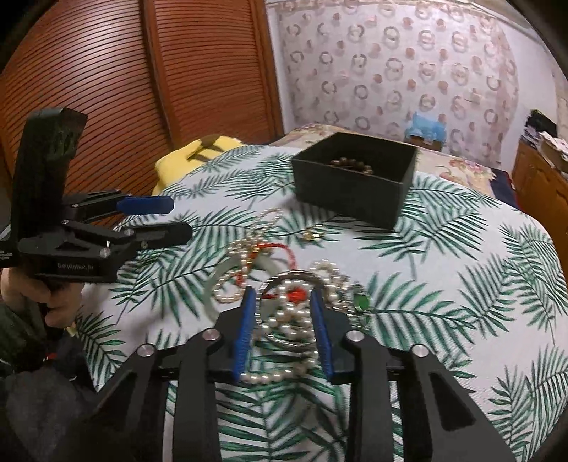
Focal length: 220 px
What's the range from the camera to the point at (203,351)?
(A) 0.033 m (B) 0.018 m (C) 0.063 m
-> (C)
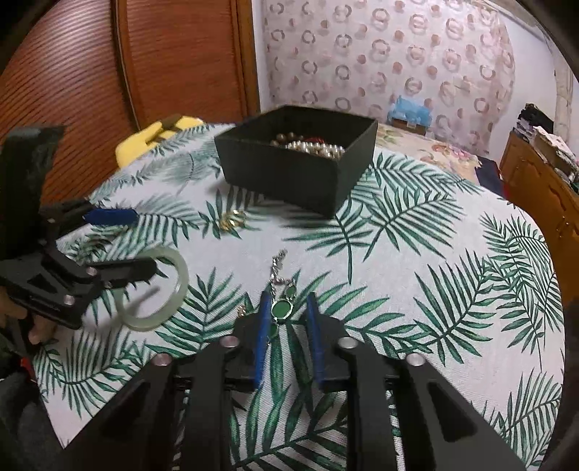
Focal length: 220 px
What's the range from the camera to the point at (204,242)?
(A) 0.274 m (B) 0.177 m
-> (B)
